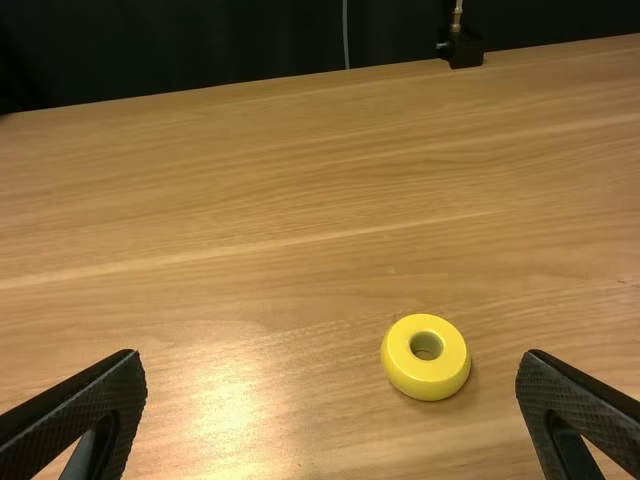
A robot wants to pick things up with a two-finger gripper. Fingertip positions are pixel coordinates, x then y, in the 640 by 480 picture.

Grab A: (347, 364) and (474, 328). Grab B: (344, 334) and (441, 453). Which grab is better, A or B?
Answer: A

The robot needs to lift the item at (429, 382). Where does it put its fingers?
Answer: [[364, 349], [487, 381]]

